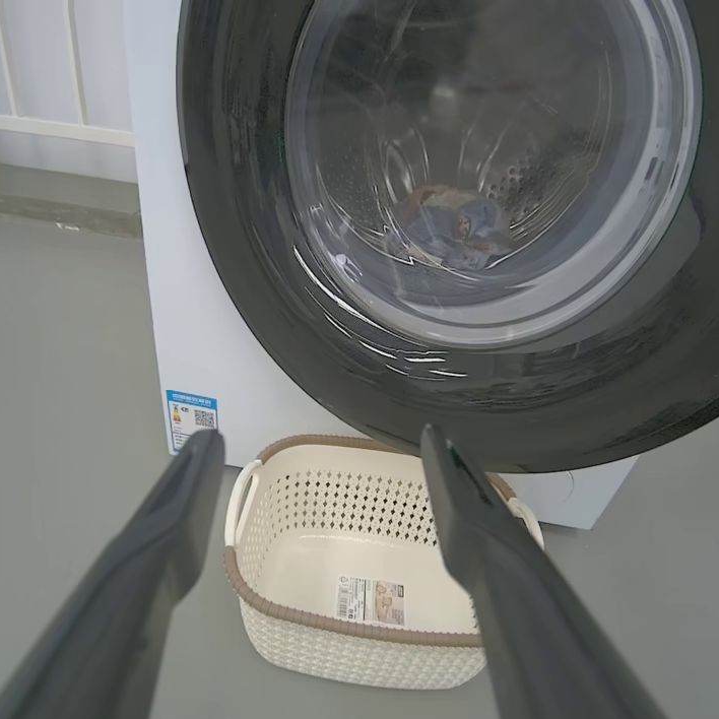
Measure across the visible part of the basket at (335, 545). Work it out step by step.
True span ≈ 24.5 cm
Edges: (299, 437), (382, 686)
Span in the image = √((382 − 299)² + (686 − 437)²) = 262 px
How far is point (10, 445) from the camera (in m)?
0.67
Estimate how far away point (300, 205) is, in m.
0.45
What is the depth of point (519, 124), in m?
0.42
